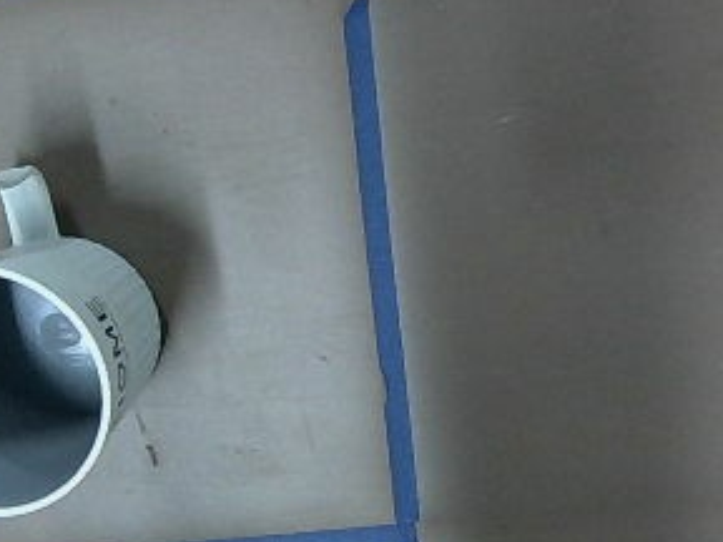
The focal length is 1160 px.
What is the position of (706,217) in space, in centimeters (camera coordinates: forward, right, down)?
(44.9, 13.2, -2.1)

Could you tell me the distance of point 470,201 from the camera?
0.451 metres

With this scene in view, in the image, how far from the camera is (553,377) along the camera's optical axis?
0.463m

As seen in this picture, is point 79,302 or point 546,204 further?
point 546,204

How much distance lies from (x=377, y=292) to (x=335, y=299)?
0.017 meters

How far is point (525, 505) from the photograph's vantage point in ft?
1.555

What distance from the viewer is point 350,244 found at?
0.456 m

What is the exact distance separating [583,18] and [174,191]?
169mm

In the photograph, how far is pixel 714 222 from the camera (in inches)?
17.69

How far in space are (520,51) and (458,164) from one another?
4.8 centimetres

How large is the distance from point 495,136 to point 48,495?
209 mm

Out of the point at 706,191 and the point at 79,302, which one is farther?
the point at 706,191

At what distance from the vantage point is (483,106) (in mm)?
444

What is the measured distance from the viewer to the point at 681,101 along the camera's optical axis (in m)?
0.441

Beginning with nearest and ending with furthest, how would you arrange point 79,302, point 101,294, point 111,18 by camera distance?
1. point 79,302
2. point 101,294
3. point 111,18

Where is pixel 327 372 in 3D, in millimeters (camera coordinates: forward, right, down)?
(467, -14, 41)

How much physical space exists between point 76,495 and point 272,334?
0.109 m

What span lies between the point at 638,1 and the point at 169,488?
0.874ft

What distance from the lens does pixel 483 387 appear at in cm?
46.5

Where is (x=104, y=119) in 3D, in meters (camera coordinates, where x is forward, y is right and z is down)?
(0.451, -0.100, -0.059)

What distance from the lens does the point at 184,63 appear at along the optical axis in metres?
0.445

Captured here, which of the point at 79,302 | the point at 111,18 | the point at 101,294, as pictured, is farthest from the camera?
the point at 111,18
